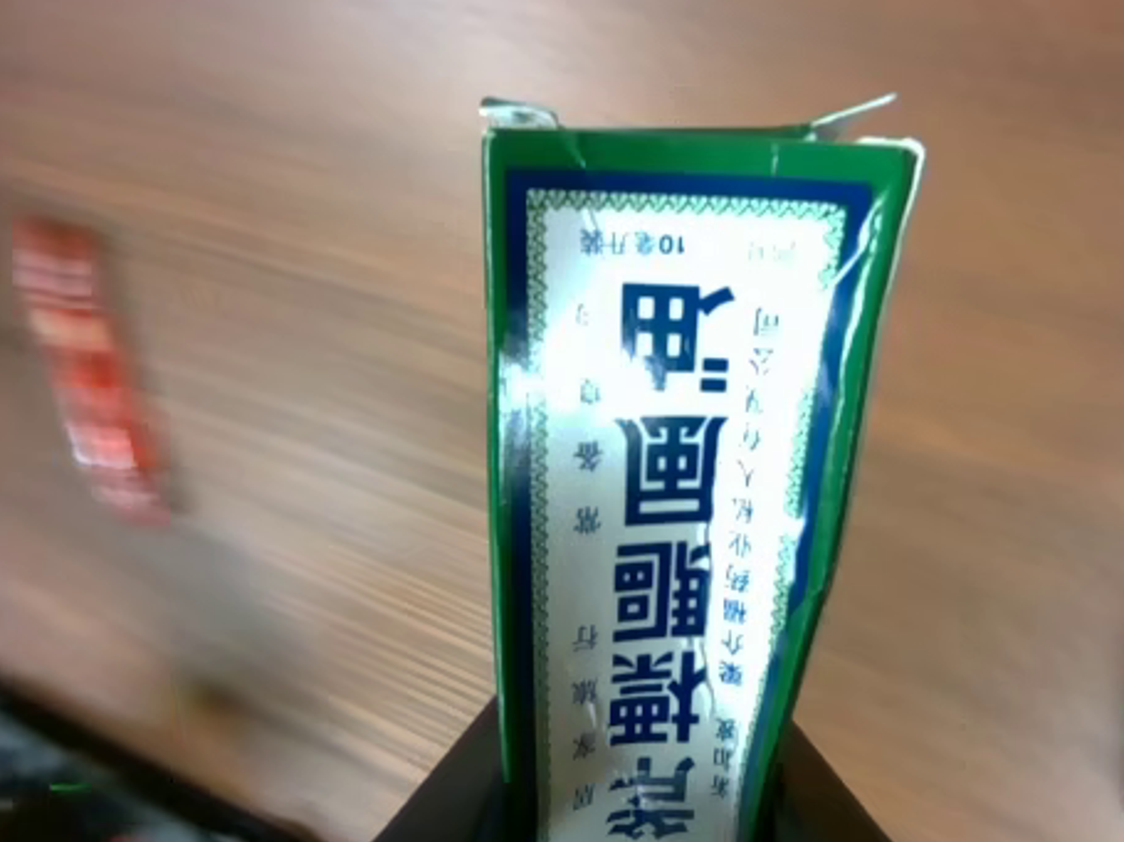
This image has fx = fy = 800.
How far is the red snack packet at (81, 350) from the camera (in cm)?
41.2
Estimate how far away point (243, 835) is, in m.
0.479
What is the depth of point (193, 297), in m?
0.362
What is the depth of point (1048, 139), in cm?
21.8
